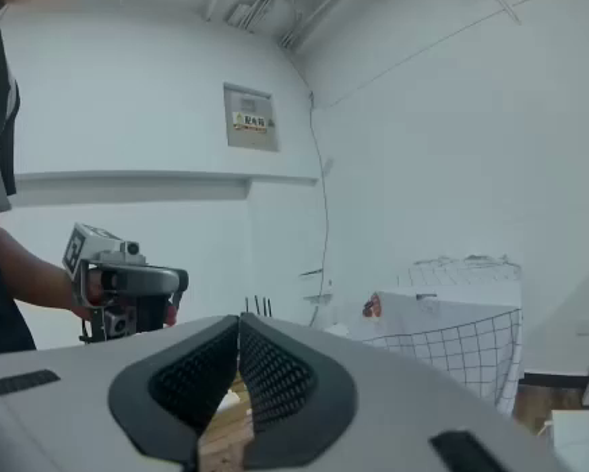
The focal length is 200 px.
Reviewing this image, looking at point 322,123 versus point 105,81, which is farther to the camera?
point 322,123

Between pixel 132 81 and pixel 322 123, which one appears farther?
pixel 322 123

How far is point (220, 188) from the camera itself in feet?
4.437

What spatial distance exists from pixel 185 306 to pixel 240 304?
0.403 metres

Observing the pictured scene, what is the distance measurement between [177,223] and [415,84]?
1888 mm

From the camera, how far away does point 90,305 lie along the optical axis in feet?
0.535

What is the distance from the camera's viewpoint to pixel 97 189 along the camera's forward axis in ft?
2.725

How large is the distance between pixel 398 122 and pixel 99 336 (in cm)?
178.9

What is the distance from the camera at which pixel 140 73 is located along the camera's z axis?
0.830 m

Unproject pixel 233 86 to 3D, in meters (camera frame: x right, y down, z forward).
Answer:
(-0.424, -1.162, 1.294)

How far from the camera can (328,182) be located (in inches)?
72.66

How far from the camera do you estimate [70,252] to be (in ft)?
0.576

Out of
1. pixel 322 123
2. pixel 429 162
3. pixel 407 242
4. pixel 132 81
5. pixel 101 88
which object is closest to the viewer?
pixel 101 88

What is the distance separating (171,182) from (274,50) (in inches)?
67.02

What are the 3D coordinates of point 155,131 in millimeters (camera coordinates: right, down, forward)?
(-802, -623, 928)

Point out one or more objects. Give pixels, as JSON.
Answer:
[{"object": "tablecloth", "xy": [446, 313]}]

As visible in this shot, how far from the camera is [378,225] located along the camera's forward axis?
1567 mm

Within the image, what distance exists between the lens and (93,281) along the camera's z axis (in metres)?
0.167
